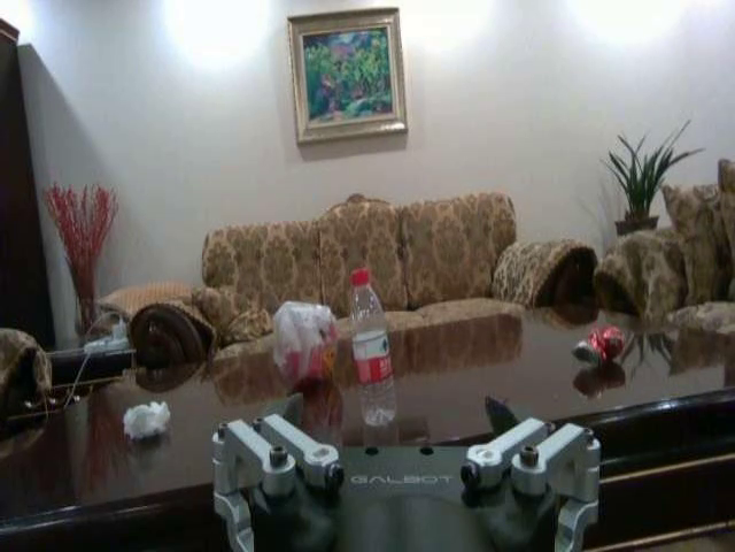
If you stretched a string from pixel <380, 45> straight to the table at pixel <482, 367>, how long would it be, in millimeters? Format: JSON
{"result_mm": 2312}
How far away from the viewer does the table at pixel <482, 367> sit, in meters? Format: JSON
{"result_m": 0.870}
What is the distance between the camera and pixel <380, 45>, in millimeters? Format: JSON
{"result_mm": 2677}
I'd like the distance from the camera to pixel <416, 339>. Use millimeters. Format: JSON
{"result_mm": 1218}
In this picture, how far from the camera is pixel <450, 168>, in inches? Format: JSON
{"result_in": 109.4}
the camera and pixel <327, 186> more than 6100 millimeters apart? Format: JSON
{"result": false}
